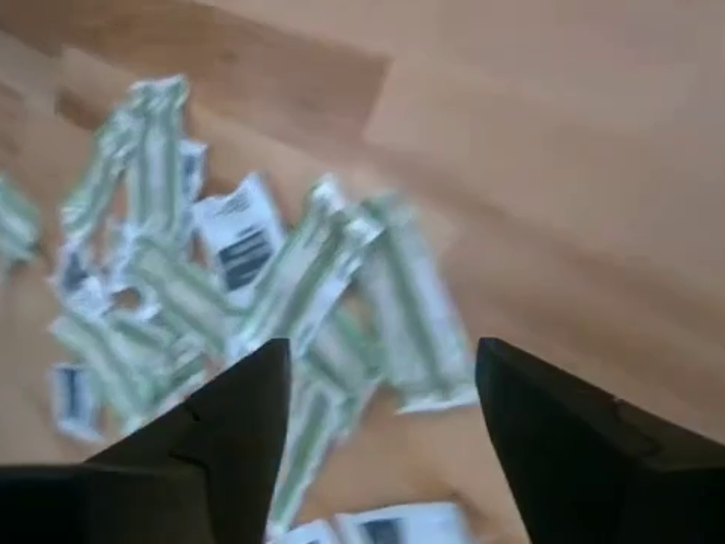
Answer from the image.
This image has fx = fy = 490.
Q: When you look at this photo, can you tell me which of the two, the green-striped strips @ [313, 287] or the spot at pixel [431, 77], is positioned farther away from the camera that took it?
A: The green-striped strips @ [313, 287].
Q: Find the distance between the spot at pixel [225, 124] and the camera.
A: ~9.0 in.
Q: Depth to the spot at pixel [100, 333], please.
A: ~11.2 in.
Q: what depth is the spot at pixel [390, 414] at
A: ~7.6 in.
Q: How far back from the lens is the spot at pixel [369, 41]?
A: ~7.3 in.
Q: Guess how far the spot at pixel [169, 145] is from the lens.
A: ~9.5 in.
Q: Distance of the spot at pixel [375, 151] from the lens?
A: ~7.4 in.
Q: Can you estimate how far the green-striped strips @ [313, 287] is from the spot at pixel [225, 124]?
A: ~3.6 in.
